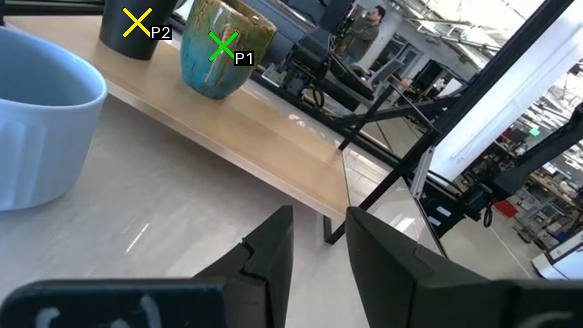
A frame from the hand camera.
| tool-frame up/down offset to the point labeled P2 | up: 0.10 metres |
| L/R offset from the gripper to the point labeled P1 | left: 0.09 metres |
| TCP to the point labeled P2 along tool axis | 0.28 metres |
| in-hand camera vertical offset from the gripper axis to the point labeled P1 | up: 0.07 metres |
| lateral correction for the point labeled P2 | left: 0.19 metres |
